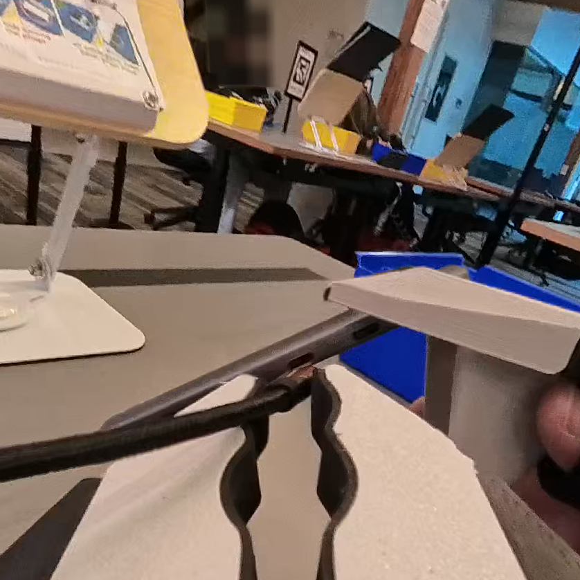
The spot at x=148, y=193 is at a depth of 4.61 meters.
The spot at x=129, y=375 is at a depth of 0.41 meters.
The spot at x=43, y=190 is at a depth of 3.80 meters.
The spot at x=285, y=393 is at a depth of 0.11 meters.
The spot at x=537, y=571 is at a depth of 0.07 meters.
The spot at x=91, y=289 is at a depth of 0.56 meters.
